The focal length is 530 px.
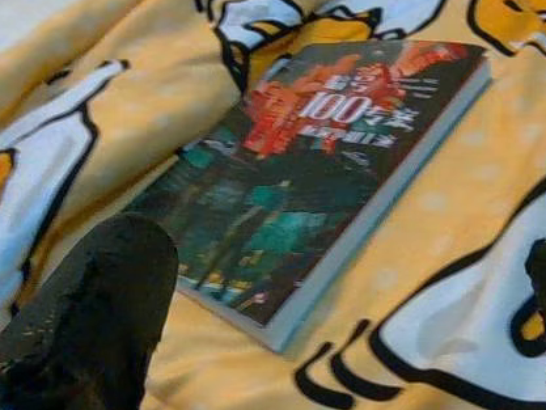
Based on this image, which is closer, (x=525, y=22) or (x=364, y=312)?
(x=364, y=312)

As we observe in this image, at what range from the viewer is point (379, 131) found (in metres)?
0.276

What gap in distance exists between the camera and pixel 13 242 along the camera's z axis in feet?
0.918

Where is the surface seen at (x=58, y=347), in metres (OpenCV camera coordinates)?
(-0.025, 0.017, 0.065)

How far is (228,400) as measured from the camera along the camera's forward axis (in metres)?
0.217

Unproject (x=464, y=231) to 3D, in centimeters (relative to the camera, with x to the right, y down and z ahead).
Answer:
(8.2, 1.1, 22.4)

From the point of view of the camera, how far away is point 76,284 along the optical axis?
74 millimetres

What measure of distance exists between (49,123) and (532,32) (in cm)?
30.9

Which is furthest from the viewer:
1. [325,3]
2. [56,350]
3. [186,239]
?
[325,3]

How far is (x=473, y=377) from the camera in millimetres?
182

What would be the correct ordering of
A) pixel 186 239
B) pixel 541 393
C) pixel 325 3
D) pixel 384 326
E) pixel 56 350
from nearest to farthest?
pixel 56 350 → pixel 541 393 → pixel 384 326 → pixel 186 239 → pixel 325 3

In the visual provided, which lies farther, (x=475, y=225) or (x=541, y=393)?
(x=475, y=225)

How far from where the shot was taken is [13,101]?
42.4 cm

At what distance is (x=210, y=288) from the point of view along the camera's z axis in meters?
0.242

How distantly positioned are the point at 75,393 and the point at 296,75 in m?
0.315

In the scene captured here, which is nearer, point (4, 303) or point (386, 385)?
point (386, 385)

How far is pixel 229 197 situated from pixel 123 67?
154 millimetres

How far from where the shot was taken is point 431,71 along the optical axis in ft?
0.967

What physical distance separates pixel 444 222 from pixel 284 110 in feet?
0.453

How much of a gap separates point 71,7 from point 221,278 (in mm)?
308

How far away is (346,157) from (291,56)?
0.139 meters

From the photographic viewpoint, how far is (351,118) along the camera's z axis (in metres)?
0.297

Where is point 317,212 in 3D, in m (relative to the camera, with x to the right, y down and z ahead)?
(0.021, 0.004, 0.250)
